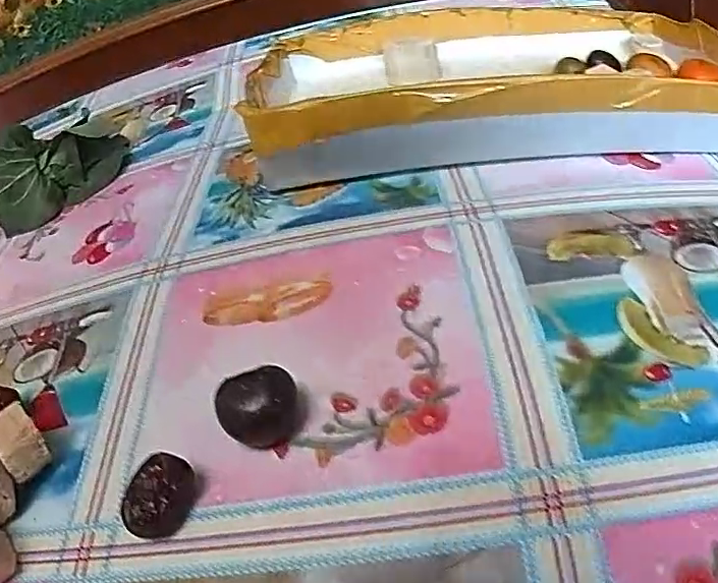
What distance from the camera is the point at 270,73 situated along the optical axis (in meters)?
0.411

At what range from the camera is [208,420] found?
0.686ft

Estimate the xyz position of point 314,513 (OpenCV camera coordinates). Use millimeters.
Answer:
(-13, 64, 171)

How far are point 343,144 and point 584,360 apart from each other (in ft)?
0.538

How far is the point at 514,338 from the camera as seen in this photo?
213 mm

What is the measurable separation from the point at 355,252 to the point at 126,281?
0.114 m

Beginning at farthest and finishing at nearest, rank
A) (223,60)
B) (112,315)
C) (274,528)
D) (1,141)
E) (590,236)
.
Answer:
(223,60)
(1,141)
(112,315)
(590,236)
(274,528)

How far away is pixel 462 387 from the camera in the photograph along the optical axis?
20.0 cm

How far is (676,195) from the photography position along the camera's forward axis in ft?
0.884

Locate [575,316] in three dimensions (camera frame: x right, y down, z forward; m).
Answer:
(0.078, 0.006, 0.216)

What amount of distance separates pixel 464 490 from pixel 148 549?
98 mm

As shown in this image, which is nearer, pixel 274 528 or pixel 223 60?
pixel 274 528

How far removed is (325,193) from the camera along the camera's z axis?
0.320m

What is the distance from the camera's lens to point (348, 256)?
267 mm

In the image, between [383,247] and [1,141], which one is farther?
[1,141]

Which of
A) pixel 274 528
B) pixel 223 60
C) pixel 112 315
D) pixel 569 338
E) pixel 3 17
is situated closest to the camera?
pixel 274 528

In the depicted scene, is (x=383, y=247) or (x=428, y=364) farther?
(x=383, y=247)

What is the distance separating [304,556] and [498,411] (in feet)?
0.244

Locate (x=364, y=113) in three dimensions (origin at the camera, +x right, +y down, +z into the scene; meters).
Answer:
(0.004, -0.087, 0.293)

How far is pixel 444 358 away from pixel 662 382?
0.074 m

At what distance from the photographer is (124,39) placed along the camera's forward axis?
117.7 cm

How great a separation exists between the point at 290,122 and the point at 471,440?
18.4cm

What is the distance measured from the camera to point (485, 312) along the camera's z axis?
8.89 inches
